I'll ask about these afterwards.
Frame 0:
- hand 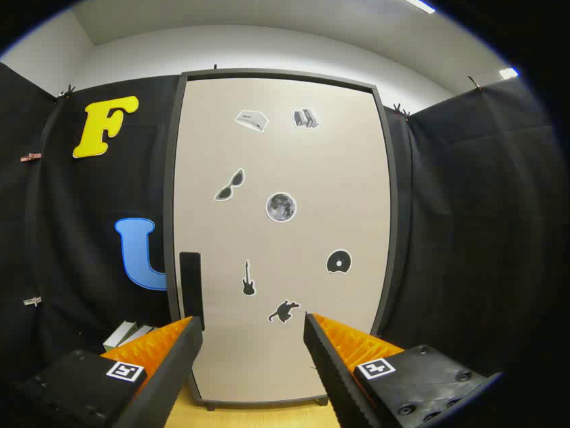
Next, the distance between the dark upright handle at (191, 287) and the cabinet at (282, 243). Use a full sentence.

The actual distance between the dark upright handle at (191, 287) and the cabinet at (282, 243) is close to 157mm.

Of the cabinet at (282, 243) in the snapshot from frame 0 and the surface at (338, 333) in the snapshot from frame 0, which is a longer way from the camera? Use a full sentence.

Between the cabinet at (282, 243) in the snapshot from frame 0 and the surface at (338, 333) in the snapshot from frame 0, the one lying at greater depth is the cabinet at (282, 243) in the snapshot from frame 0.

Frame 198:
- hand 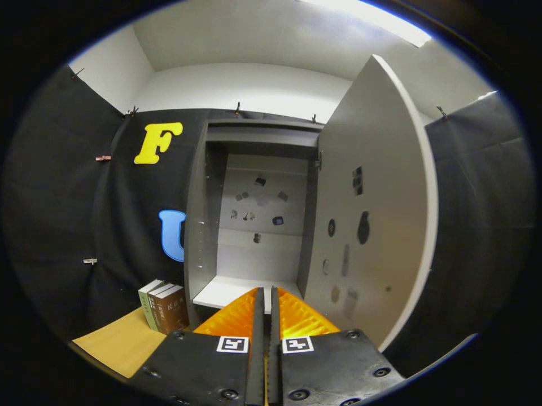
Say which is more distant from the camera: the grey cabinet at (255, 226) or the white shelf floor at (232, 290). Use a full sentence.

Checking the grey cabinet at (255, 226) against the white shelf floor at (232, 290), the farther from the camera turns out to be the grey cabinet.

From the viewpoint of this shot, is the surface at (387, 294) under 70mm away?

no

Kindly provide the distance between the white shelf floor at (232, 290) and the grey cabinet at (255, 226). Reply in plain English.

Straight-line distance, the white shelf floor at (232, 290) to the grey cabinet at (255, 226): 302mm.

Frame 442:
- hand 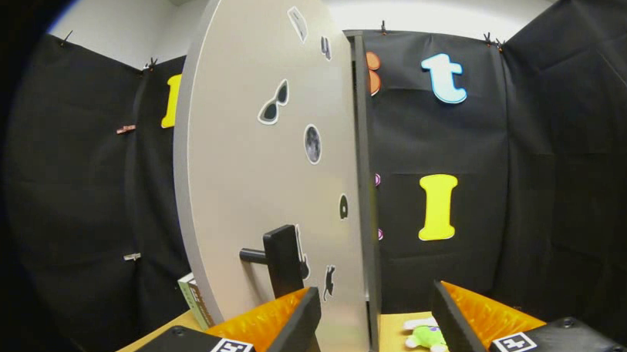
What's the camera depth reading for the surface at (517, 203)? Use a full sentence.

In this image, the depth of the surface at (517, 203) is roughly 838mm.

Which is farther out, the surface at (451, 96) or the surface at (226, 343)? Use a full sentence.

Of the surface at (451, 96) and the surface at (226, 343), the camera is farther from the surface at (451, 96).

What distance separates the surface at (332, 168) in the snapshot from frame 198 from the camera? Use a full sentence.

The distance from the camera to the surface at (332, 168) in the snapshot from frame 198 is 401mm.

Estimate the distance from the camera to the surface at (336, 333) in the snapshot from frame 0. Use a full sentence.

The distance from the camera to the surface at (336, 333) in the snapshot from frame 0 is 111mm.

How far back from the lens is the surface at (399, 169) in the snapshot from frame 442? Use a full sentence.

The z-distance from the camera to the surface at (399, 169) in the snapshot from frame 442 is 976mm.

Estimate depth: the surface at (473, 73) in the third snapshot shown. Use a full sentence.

The depth of the surface at (473, 73) in the third snapshot shown is 911mm.

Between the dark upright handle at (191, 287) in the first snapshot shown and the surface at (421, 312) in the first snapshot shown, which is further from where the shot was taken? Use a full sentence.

Checking the surface at (421, 312) in the first snapshot shown against the dark upright handle at (191, 287) in the first snapshot shown, the farther from the camera turns out to be the surface at (421, 312) in the first snapshot shown.

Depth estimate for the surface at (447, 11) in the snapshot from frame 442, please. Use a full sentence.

Along the camera's viewing axis, the surface at (447, 11) in the snapshot from frame 442 is 920mm out.

